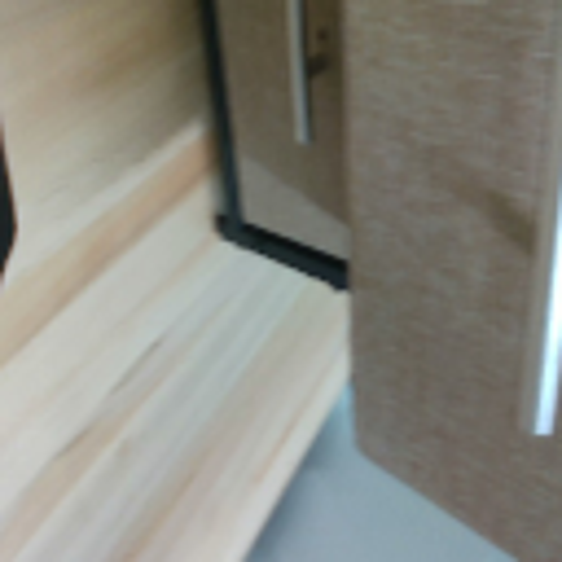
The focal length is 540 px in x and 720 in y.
- Checking: how far is the silver bar at (546,331) from my camera right now (inches)? No need to be exact. Don't guess: give "absent" if it isn't shown.
- 8 in.
